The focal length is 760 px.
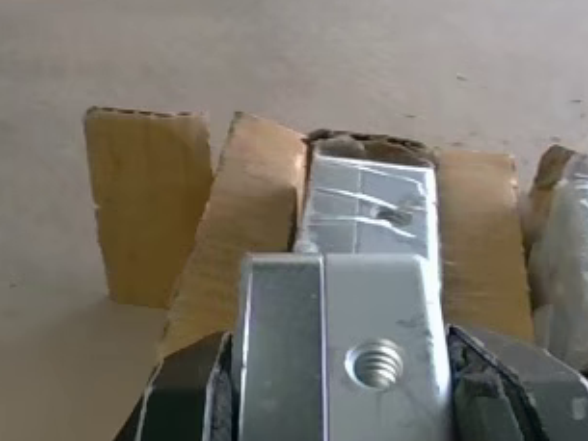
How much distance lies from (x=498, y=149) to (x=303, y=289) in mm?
144

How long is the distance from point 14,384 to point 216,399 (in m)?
0.089

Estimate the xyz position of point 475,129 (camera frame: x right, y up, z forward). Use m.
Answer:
(0.052, 0.026, 0.227)

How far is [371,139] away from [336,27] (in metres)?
0.132

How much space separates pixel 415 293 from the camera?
0.295 ft

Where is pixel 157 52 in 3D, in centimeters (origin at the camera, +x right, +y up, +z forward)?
(-4.4, 5.4, 25.1)

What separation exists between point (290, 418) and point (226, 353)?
0.015 meters

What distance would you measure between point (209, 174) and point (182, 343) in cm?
3.8

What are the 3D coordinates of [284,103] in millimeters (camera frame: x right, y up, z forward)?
(-3, 35, 232)

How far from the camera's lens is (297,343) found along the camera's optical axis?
0.084m

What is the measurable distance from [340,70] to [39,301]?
0.413 feet

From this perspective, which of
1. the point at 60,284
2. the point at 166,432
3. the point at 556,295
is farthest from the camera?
the point at 60,284

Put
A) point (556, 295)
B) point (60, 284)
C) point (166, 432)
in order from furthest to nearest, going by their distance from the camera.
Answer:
point (60, 284), point (556, 295), point (166, 432)

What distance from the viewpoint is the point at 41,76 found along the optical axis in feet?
0.783

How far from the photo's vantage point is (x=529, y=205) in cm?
15.3

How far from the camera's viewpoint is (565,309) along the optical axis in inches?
4.97

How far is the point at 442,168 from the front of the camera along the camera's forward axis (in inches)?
6.08

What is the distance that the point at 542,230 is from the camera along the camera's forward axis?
14.5 cm

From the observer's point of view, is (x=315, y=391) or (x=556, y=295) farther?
(x=556, y=295)

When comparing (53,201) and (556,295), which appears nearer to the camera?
(556,295)

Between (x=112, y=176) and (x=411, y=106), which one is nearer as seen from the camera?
(x=112, y=176)

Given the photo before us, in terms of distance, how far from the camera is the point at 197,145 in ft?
0.475

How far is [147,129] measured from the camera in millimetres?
143
